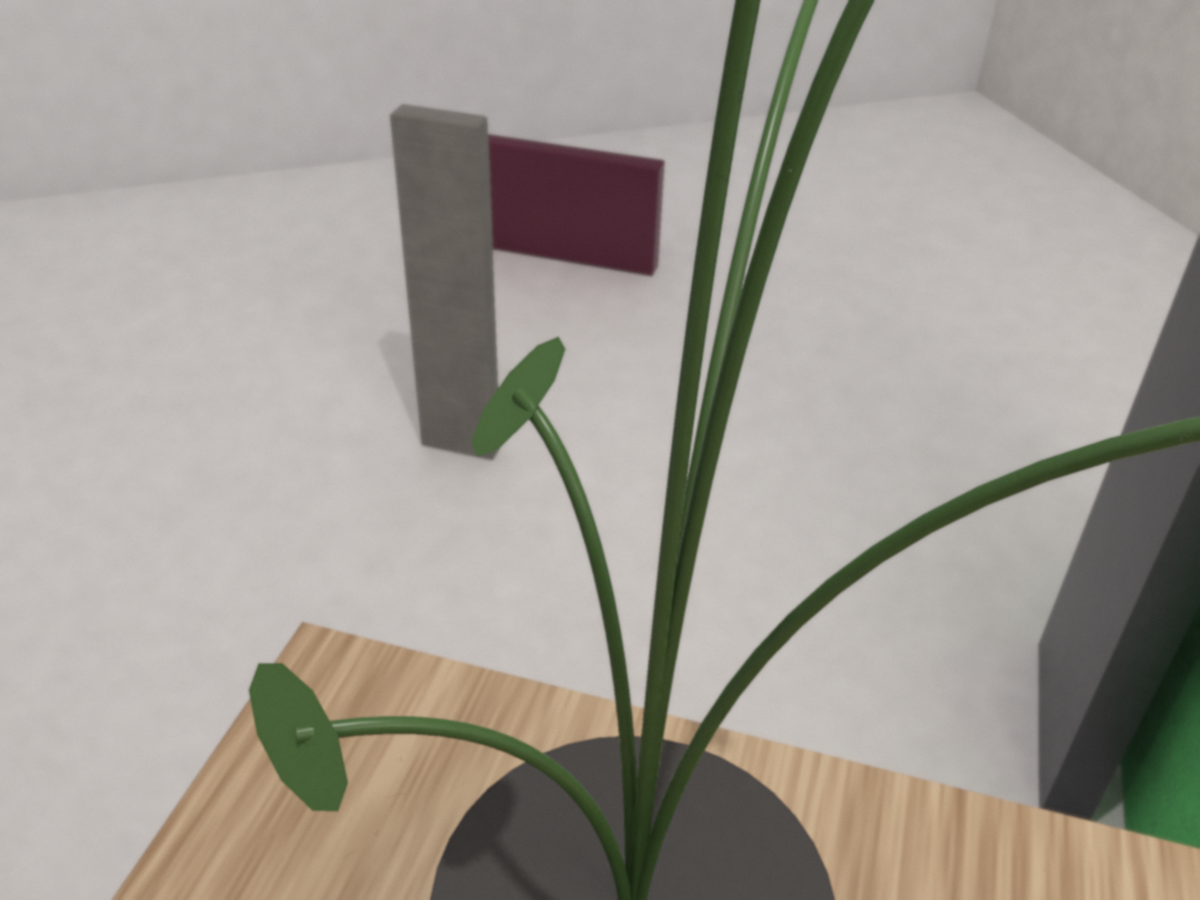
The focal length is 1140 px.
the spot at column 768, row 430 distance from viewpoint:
6.4 feet
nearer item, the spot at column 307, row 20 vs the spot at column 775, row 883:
the spot at column 775, row 883
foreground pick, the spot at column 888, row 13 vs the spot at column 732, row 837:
the spot at column 732, row 837
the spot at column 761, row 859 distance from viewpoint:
1.1 feet
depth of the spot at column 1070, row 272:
7.9 feet
